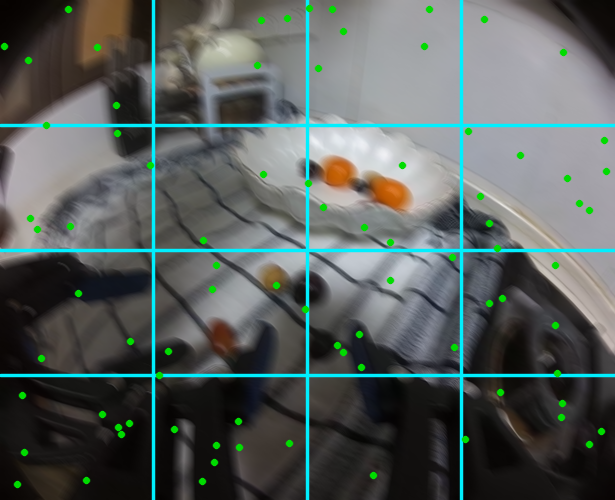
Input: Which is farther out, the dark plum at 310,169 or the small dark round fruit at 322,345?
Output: That's the dark plum.
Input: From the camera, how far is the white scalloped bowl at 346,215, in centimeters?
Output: Roughly 18.7 cm from the viewpoint.
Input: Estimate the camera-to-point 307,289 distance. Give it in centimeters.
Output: Close to 18.0 cm.
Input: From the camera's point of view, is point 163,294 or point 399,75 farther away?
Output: Point 399,75.
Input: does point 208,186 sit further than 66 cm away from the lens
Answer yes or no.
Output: no
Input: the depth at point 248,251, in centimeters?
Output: It's 22.9 cm away.
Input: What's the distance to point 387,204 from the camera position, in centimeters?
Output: Roughly 26.1 cm.
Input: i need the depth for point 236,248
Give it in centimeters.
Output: 23.0 cm.
